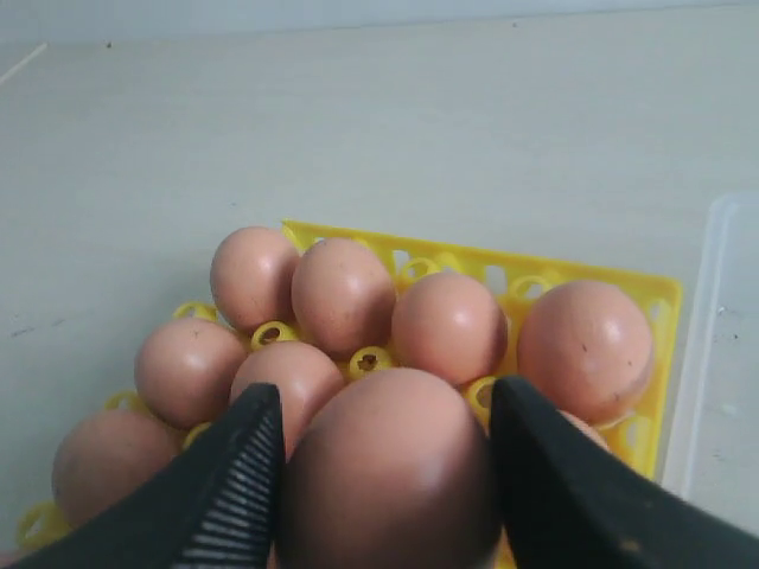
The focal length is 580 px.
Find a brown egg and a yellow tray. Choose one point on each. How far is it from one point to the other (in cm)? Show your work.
Brown egg: pixel (391, 485), depth ≈ 9.1 cm
Yellow tray: pixel (517, 279), depth ≈ 21.9 cm
Gap across the image ≈ 5.7 cm
Depth gap = 21.9 - 9.1 = 12.8 cm
Straight-line distance = √(gap across the image² + depth gap²) = √(5.7² + 12.8²) = 14.0 cm
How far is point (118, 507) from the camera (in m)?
0.076
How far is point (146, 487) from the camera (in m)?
0.081
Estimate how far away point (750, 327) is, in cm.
23.0
